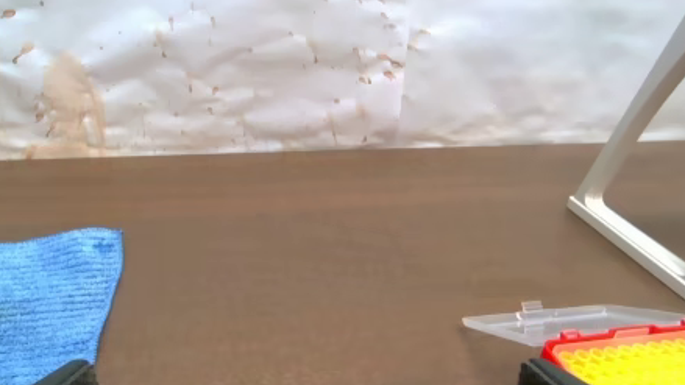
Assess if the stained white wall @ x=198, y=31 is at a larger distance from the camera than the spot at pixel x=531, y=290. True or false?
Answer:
True.
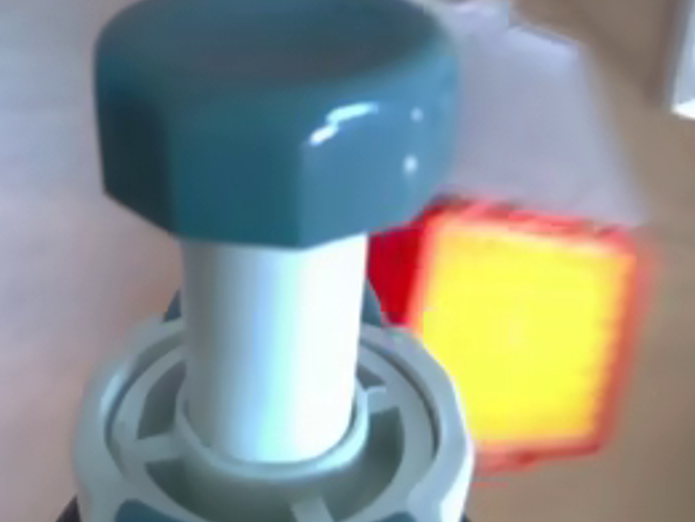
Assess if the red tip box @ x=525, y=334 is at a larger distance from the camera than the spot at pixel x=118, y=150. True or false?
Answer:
True.
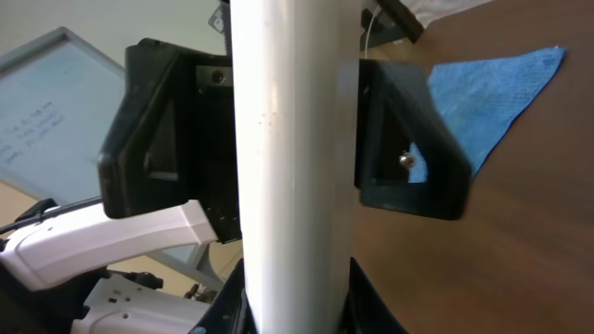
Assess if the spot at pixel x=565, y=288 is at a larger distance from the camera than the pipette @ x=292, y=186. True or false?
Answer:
True.
